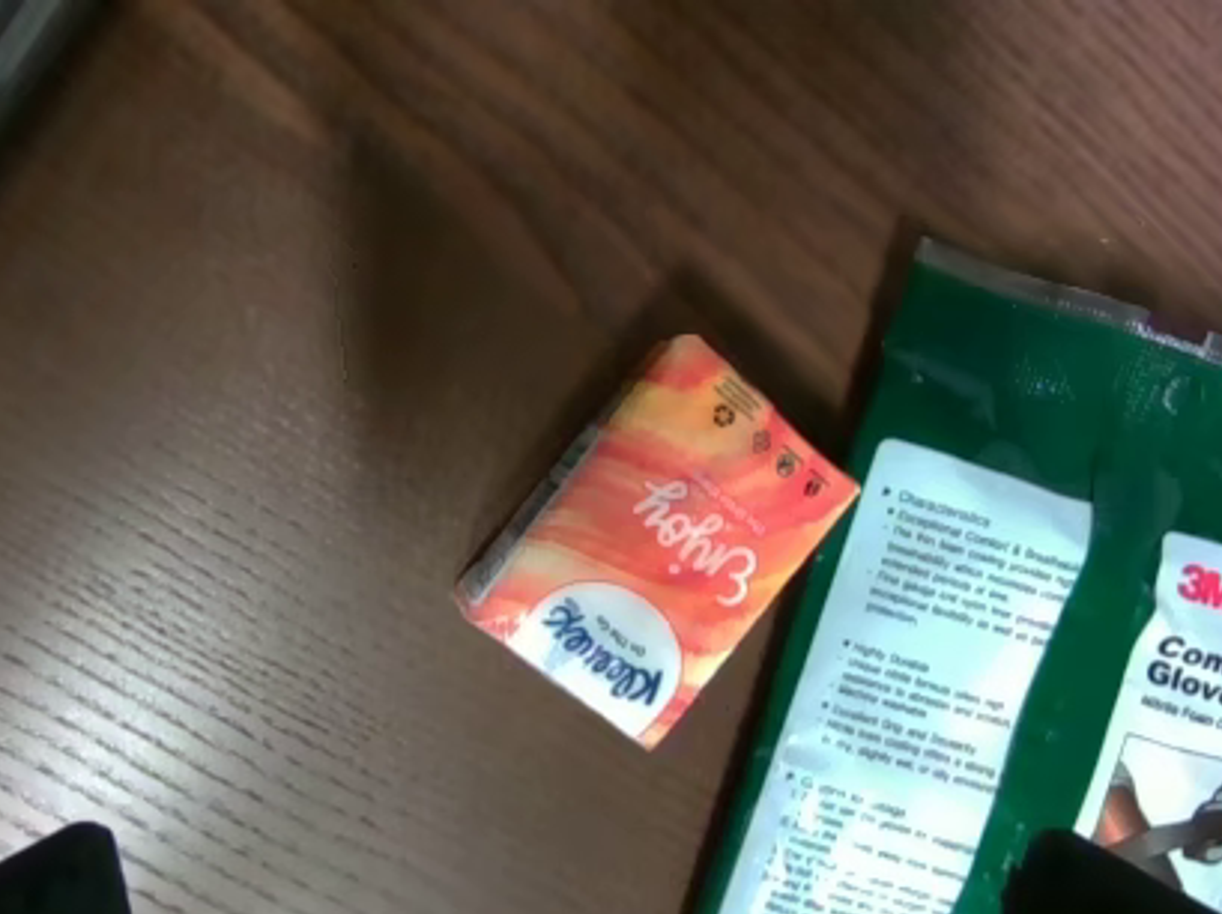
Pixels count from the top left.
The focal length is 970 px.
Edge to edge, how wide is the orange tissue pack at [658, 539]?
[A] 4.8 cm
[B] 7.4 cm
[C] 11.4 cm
B
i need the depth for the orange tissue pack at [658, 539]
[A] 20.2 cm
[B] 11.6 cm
A
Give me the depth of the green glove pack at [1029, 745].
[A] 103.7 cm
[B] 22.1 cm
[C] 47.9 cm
B
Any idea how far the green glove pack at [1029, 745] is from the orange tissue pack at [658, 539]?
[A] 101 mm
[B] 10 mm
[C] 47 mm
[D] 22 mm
A
